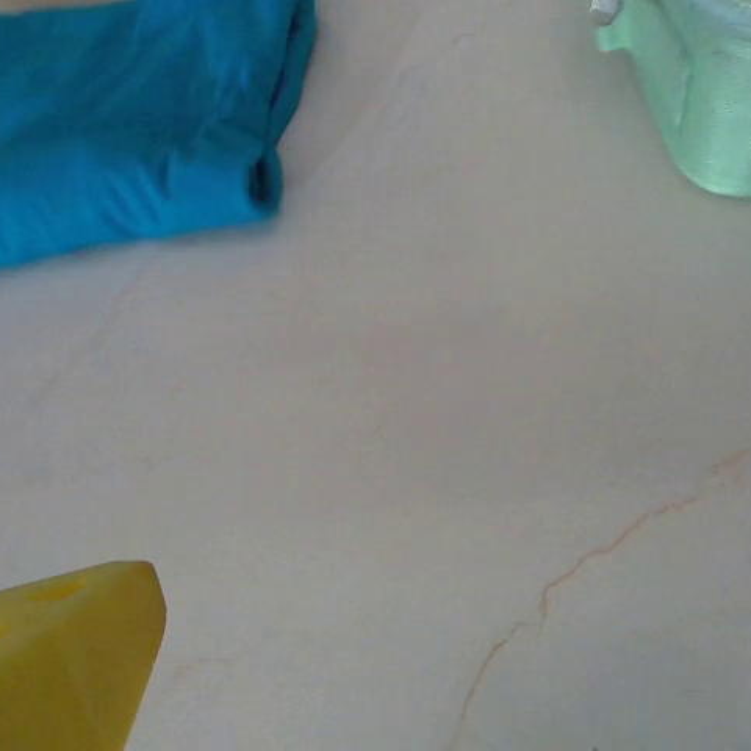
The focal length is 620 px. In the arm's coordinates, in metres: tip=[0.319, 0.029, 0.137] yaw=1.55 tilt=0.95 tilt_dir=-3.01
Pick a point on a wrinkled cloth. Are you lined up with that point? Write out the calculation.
Wrinkled cloth: pixel (122, 121)
Where the gripper would land if lowered vertically: (544, 643)
Gap right in the picture: about -0.216 m
Gap up in the picture: about 0.266 m
Picture right, in the arm's axes = (cos(yaw), sin(yaw)) = (cos(1.55), sin(1.55)) = (0.021, 1.000)
Picture up, in the arm's axes = (-sin(yaw), cos(yaw)) = (-1.000, 0.021)
Move = gap right * picture right + gap up * picture up = -0.216 * (0.021, 1.000) + 0.266 * (-1.000, 0.021) = (-0.271, -0.210) m
Goal = tip + move = (0.319, 0.029) + (-0.271, -0.210) = (0.048, -0.181) m
Distance to move = sqrt((-0.271)^2 + (-0.210)^2) = 0.343 m
Lined up (within 0.02 m)? 0.343 >= 0.02, so no
